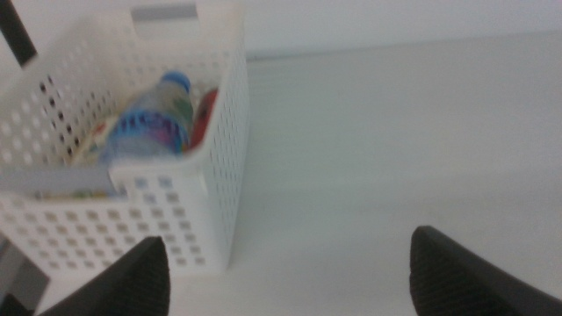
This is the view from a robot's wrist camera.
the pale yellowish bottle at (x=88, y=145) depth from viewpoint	42.5 centimeters
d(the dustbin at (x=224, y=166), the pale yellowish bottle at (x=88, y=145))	18.5 centimeters
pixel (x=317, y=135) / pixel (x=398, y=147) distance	9.8 centimeters
